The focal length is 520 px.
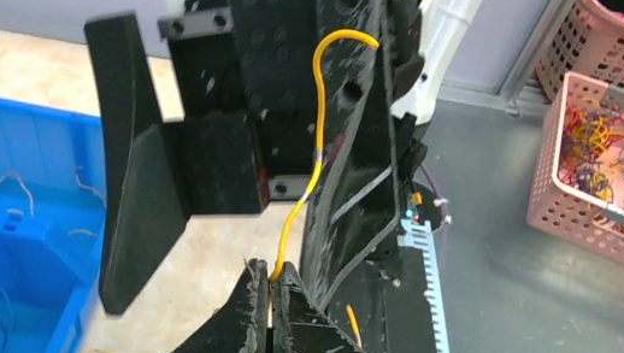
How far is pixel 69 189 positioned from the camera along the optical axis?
0.580 meters

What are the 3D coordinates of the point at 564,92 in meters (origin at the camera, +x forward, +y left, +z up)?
(0.789, -0.363, 0.121)

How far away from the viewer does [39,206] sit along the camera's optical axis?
1.844 feet

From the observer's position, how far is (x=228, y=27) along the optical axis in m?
0.216

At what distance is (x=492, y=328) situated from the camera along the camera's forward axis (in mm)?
572

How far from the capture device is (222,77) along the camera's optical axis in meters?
0.231

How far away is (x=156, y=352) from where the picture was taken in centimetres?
47.6

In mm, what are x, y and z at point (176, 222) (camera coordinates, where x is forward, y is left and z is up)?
(237, 63, -21)

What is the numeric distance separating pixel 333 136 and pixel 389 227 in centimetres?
5.5

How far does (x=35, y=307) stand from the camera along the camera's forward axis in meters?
0.474

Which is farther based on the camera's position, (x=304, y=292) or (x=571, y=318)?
(x=571, y=318)

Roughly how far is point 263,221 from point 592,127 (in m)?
0.494

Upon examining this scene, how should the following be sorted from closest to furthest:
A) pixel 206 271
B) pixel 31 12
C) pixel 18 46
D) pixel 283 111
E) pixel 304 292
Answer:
pixel 304 292 → pixel 283 111 → pixel 206 271 → pixel 18 46 → pixel 31 12

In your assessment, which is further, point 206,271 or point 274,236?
point 274,236

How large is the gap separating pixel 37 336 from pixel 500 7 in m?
0.757

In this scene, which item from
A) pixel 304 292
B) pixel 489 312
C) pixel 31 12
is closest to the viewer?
pixel 304 292

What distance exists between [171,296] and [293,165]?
13.17 inches

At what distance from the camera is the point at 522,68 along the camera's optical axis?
0.875 meters

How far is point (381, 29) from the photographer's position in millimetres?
194

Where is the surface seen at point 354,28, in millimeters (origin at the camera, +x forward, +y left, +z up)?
(189, -15, 52)

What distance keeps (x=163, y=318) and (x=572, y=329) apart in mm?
449

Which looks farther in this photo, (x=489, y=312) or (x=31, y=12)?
(x=31, y=12)

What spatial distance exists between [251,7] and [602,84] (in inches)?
30.56
